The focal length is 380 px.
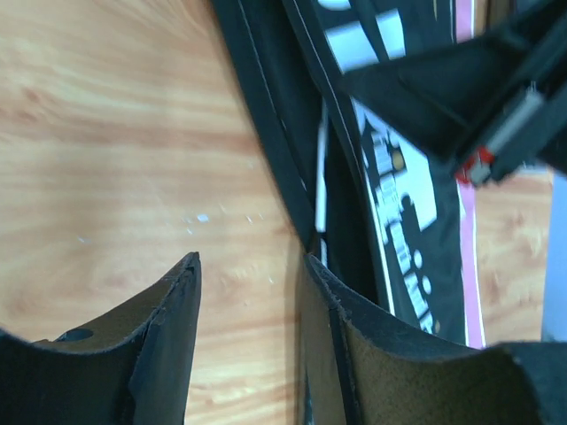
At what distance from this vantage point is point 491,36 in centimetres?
18.1

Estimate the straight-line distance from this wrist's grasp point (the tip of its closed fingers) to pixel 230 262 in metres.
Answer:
0.137

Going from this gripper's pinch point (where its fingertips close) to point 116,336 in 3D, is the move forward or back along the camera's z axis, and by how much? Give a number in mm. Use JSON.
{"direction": "back", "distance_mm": 79}

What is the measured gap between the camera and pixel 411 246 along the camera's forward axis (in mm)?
329

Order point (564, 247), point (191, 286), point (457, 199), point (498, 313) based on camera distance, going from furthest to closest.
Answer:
1. point (564, 247)
2. point (498, 313)
3. point (457, 199)
4. point (191, 286)

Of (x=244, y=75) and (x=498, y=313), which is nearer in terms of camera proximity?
(x=244, y=75)

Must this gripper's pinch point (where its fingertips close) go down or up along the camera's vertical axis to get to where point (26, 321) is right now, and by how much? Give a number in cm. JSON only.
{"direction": "down", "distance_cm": 4.3}

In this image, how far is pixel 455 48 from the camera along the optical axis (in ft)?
0.632

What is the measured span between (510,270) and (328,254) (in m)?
0.363

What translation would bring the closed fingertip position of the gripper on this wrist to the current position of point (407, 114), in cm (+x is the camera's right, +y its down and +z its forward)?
(8.1, -7.3, 6.8)

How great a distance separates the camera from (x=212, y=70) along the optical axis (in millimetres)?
263

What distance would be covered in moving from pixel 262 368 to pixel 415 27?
0.292 m

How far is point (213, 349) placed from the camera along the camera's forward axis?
27.7 centimetres

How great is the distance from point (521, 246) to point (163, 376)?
0.605 meters

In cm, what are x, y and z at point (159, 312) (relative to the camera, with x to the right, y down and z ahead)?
(-2.9, 2.3, 8.6)

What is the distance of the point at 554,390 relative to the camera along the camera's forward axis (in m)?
0.033

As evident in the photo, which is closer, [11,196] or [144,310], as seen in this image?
[144,310]

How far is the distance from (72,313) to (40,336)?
0.020 metres

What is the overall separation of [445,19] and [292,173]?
18.6 centimetres

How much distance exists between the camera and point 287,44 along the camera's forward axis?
277mm

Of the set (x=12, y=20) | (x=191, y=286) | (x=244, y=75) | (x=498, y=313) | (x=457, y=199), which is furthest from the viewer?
(x=498, y=313)

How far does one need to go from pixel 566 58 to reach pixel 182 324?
19.0cm

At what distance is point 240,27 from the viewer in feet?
0.877

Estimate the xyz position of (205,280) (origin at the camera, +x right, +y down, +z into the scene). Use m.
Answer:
(-0.056, 0.048, 0.270)

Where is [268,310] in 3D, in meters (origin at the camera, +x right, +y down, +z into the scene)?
(-0.012, 0.078, 0.305)

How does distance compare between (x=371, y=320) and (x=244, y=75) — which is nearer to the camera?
(x=371, y=320)

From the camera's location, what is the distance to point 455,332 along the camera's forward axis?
399 mm
